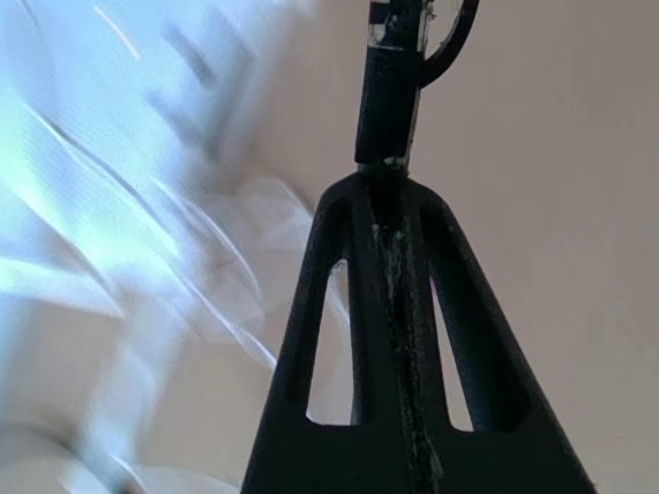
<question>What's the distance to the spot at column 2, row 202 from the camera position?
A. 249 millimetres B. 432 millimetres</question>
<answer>B</answer>
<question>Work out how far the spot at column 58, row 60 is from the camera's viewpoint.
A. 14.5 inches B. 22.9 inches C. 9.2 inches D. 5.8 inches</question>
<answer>A</answer>
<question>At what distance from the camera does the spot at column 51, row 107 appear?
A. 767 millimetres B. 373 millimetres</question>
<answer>B</answer>
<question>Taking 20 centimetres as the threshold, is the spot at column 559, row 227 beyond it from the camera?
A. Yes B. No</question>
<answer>A</answer>
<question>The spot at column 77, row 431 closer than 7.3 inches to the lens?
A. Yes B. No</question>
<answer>B</answer>
